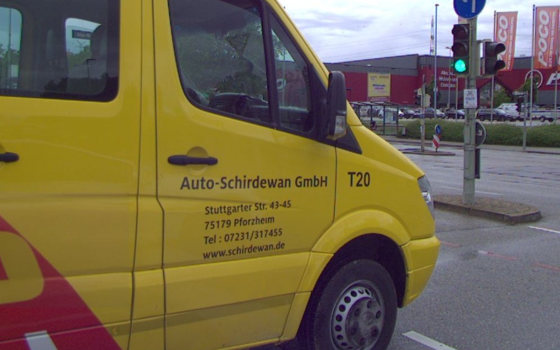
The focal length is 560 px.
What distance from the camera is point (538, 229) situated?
8.29 m

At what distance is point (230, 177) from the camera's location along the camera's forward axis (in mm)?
2666

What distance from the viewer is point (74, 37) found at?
2194mm

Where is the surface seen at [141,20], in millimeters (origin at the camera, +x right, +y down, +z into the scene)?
(-622, -662, 2396)

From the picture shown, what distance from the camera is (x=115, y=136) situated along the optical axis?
229 cm

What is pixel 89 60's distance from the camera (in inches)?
88.0

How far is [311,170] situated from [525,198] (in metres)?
9.54

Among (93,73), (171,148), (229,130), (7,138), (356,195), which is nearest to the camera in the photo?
(7,138)

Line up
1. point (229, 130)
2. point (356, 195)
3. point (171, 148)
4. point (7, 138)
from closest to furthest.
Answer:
point (7, 138) → point (171, 148) → point (229, 130) → point (356, 195)

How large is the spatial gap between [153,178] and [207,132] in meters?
0.34

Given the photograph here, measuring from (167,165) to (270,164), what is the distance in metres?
0.57

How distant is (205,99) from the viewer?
2.55 metres

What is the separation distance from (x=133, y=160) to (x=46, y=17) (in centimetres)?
66

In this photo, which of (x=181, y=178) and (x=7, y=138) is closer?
(x=7, y=138)

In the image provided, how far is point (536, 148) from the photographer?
3412cm

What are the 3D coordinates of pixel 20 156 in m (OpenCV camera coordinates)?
(-0.99, -0.06, 2.07)

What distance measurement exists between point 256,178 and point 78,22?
1.10 meters

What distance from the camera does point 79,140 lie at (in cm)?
220

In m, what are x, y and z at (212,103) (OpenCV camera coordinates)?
(-0.31, -0.31, 2.50)

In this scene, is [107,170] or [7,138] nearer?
[7,138]

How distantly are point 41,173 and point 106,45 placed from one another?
0.56 metres

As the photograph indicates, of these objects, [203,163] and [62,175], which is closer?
[62,175]

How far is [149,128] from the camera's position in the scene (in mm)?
2370
